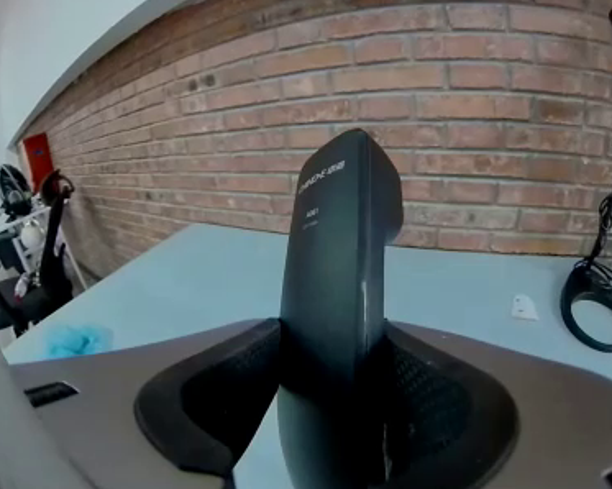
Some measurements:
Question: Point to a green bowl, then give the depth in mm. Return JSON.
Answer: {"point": null, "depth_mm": null}

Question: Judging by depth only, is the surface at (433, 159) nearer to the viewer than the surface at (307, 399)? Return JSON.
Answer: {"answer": false}

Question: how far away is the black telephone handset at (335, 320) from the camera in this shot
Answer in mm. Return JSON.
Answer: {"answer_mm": 87}

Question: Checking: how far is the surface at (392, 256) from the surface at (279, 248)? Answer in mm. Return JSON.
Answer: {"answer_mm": 284}

